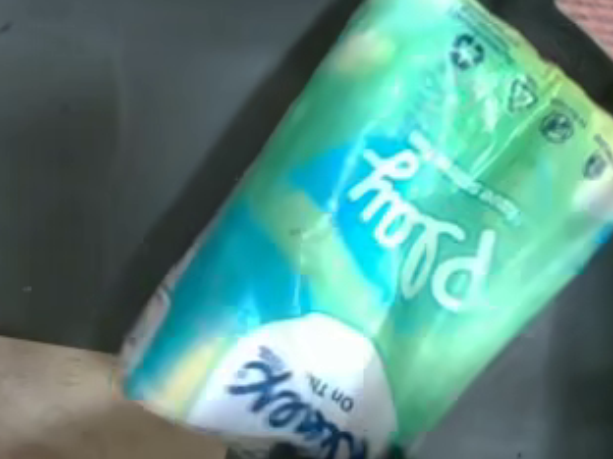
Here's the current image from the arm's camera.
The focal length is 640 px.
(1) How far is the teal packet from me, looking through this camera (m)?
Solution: about 0.085 m
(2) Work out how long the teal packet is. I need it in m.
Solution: about 0.066 m
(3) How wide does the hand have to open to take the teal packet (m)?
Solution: about 0.044 m
